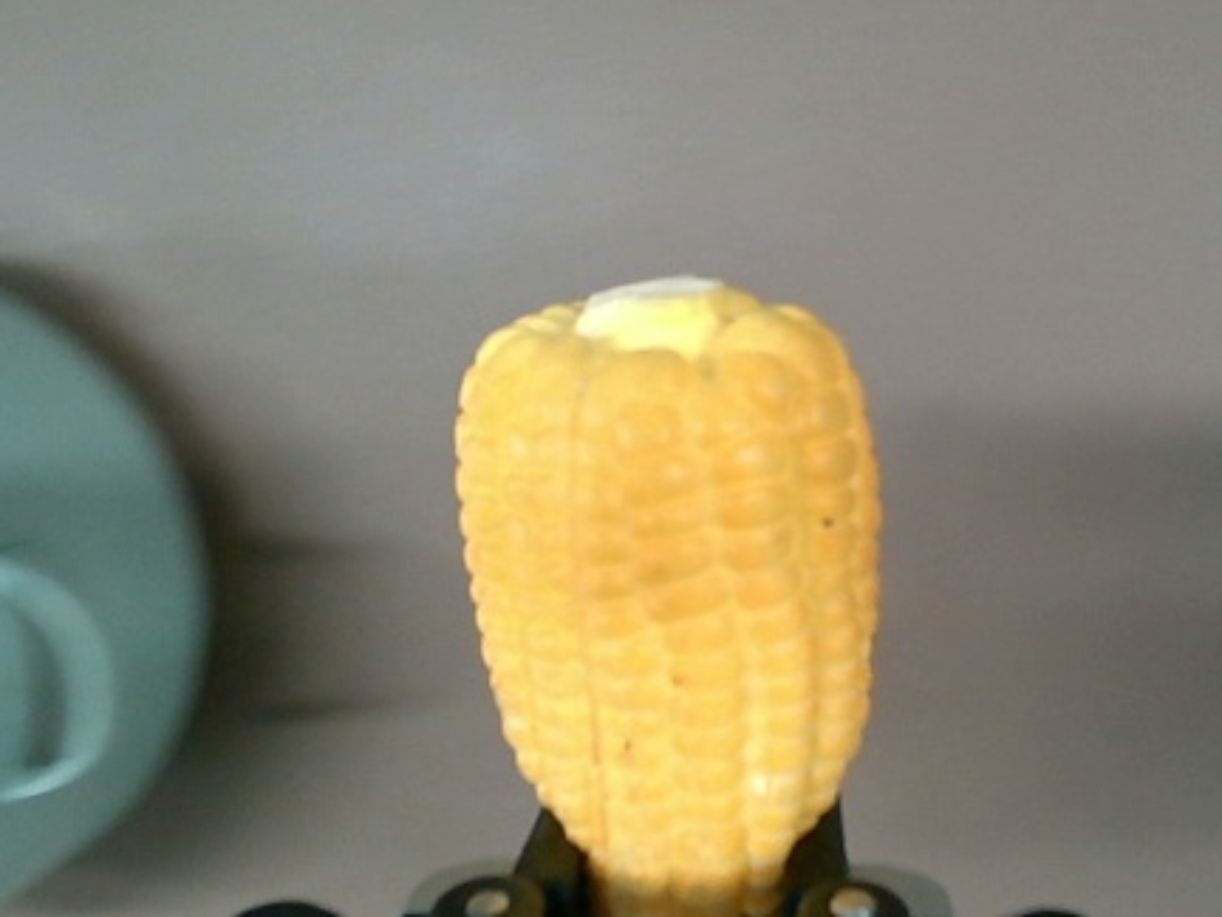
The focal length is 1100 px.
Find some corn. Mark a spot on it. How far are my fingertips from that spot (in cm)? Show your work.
Where the fingertips would meet: at (704, 824), depth ≈ 16.4 cm
Corn: at (666, 479), depth ≈ 11.0 cm
Ahead = object depth - fingertip depth = 11.0 - 16.4 = -5.4 cm
Right of the fingertips ≈ 0.0 cm
Down from the fingertips ≈ -5.4 cm
Straight-line distance = √(ahead² + right² + down²) = √((-5.4)² + 0.0² + (-5.4)²) = 7.6 cm
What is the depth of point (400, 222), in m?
0.409
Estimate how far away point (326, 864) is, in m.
0.448
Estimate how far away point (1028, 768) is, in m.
0.415
